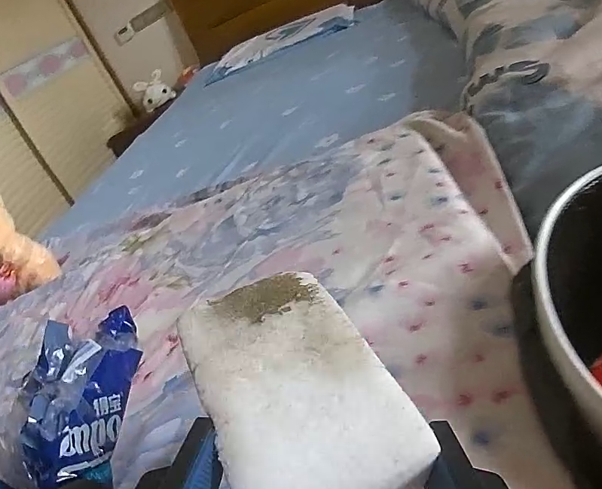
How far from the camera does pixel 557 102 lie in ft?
1.014

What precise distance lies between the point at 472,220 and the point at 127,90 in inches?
106.23

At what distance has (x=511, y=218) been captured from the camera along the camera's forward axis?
0.286 meters

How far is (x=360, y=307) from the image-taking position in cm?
24.4

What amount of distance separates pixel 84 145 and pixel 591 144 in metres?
2.395

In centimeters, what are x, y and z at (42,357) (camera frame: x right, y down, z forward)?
(-11.0, 4.4, 17.0)

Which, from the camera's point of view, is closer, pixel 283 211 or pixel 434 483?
pixel 434 483

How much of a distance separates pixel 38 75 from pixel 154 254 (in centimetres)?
211.4

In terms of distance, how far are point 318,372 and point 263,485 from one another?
32 millimetres

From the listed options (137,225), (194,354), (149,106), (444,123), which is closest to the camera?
(194,354)

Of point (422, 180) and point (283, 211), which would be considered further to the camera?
point (283, 211)

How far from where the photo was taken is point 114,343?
0.644 ft

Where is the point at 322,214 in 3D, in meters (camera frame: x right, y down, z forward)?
(0.016, -0.023, 0.355)

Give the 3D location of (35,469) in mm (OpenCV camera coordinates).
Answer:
(-101, 80, 138)

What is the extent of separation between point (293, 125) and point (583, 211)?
72.5 centimetres

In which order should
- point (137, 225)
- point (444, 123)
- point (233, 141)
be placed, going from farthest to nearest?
point (233, 141) → point (137, 225) → point (444, 123)

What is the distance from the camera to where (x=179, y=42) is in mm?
2330

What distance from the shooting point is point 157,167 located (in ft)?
3.679

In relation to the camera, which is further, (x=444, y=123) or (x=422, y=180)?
(x=444, y=123)

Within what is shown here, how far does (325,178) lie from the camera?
40.3 centimetres

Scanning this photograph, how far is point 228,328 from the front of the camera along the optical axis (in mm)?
131

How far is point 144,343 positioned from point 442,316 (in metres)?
0.217

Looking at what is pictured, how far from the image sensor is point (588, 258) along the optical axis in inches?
8.35
